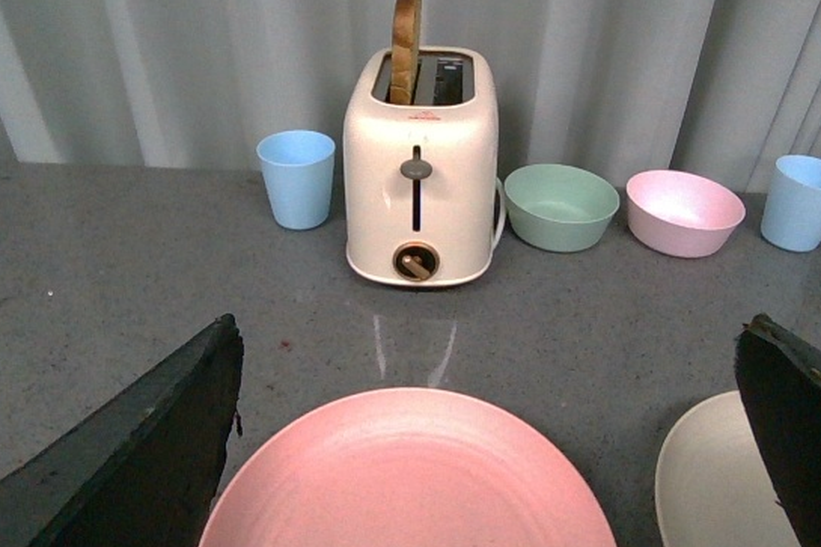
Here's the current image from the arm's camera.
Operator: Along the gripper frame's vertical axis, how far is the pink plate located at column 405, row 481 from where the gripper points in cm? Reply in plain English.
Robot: 28.1 cm down relative to the gripper axis.
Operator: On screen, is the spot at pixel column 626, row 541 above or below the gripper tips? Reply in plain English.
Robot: In the photo, the spot at pixel column 626, row 541 is below the gripper tips.
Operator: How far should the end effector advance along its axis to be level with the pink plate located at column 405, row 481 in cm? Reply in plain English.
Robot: About 17.5 cm along the axis.
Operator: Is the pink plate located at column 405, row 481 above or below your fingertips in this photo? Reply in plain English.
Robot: The pink plate located at column 405, row 481 appears below the fingertips in the photo.
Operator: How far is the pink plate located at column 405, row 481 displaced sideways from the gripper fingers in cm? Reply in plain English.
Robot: About 2.6 cm left, I think.
